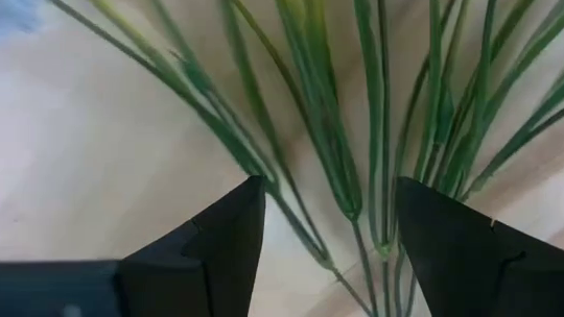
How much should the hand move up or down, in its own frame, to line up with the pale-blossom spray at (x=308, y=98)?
2.3 centimetres up
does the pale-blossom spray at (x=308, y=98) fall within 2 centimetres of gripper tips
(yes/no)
No
